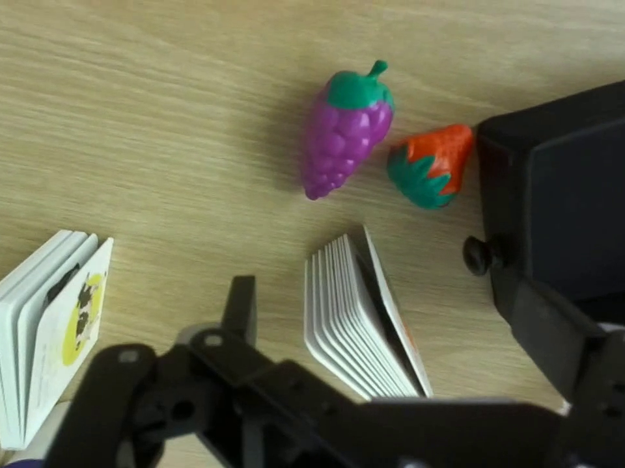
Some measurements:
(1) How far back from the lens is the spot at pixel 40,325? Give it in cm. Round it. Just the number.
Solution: 22
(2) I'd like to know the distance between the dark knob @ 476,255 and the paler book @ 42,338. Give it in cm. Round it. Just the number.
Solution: 23
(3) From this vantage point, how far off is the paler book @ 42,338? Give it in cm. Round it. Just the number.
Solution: 23
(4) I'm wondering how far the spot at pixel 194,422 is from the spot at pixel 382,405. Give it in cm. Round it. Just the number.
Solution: 5
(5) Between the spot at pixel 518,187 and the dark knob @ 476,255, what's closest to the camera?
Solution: spot at pixel 518,187
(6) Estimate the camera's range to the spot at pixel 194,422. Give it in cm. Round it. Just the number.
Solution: 11
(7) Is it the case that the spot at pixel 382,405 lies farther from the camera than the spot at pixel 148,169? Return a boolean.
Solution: False
